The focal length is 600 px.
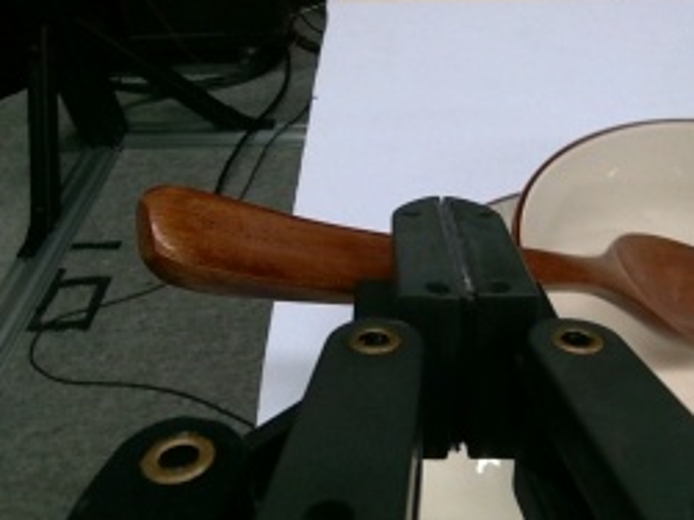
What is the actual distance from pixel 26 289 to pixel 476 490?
45.78 inches

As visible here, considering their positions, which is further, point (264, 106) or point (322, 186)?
point (264, 106)

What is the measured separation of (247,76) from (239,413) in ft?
3.111

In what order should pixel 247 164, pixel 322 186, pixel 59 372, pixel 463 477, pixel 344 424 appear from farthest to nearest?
pixel 247 164 > pixel 59 372 > pixel 322 186 > pixel 463 477 > pixel 344 424

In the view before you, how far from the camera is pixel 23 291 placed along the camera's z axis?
44.97 inches

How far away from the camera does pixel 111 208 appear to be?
1.283m

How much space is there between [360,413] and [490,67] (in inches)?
11.68

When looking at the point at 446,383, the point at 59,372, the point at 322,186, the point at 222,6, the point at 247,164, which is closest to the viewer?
the point at 446,383

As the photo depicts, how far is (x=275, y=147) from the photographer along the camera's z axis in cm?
137.6

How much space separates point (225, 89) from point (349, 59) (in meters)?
1.280

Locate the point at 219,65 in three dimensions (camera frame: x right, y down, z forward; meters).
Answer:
(-0.326, -0.507, 1.582)

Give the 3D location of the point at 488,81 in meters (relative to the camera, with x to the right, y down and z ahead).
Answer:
(0.076, -0.095, 0.313)

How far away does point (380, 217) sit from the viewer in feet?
0.835

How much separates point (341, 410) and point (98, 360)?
105.5cm

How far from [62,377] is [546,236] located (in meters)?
1.010

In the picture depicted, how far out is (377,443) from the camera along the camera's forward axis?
2.30 inches

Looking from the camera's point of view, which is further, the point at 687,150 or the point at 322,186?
the point at 322,186

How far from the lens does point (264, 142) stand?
139.0 cm

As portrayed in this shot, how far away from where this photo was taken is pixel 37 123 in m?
1.226

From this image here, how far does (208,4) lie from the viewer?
4.760ft

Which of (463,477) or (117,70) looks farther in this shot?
(117,70)

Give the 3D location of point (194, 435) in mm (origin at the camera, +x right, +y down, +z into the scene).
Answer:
(-16, 18, 64)

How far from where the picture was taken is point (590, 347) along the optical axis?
2.86 inches
